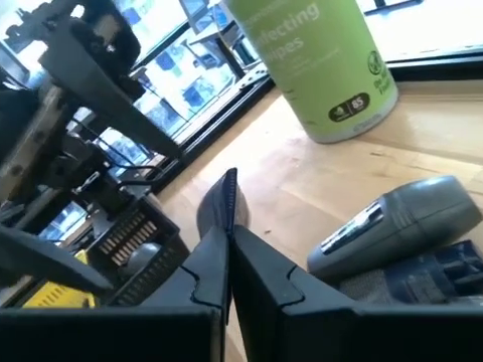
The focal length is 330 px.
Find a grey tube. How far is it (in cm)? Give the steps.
Location: (395, 226)
Opposite edges: (379, 197), (400, 259)
Apparent size = sqrt((400 - 379)^2 + (259 - 197)^2) = 65 px
Real size: about 4.0 cm
Distance = focal length * real size / apparent size = 330 * 4.0 / 65 = 20.3 cm
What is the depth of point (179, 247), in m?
0.332
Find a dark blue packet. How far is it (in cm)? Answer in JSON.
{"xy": [426, 272], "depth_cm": 17.7}
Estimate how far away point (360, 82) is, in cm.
31.5
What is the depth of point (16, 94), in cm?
15.8
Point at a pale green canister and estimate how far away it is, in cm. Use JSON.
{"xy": [316, 60], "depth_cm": 30.5}
